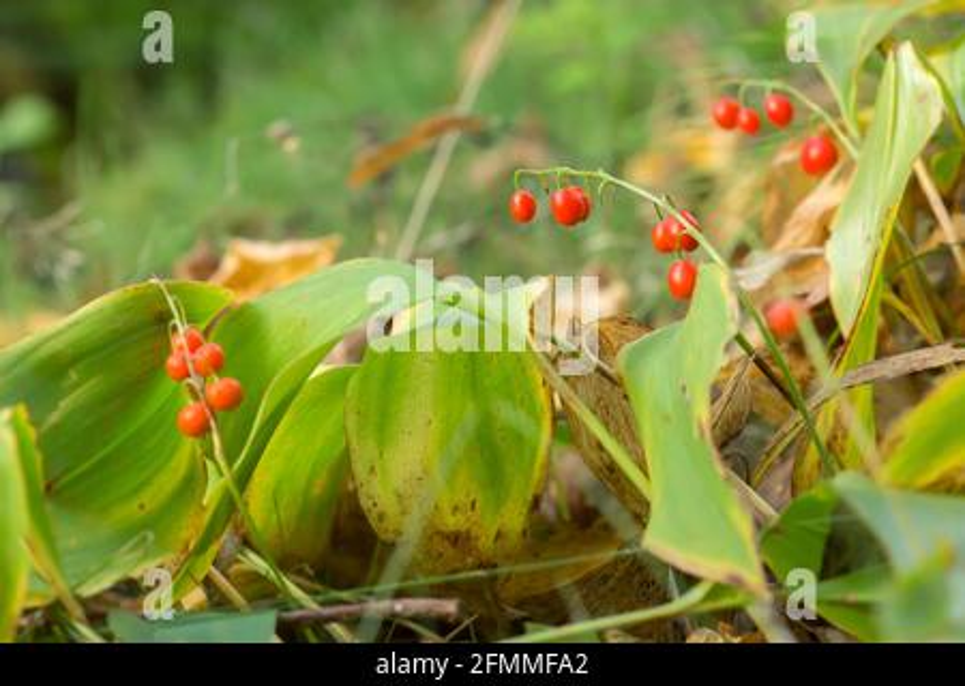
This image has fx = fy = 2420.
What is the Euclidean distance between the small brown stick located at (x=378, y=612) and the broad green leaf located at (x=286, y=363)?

7.0 cm

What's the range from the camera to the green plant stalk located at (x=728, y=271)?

55.8 cm

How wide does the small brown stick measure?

0.4 cm

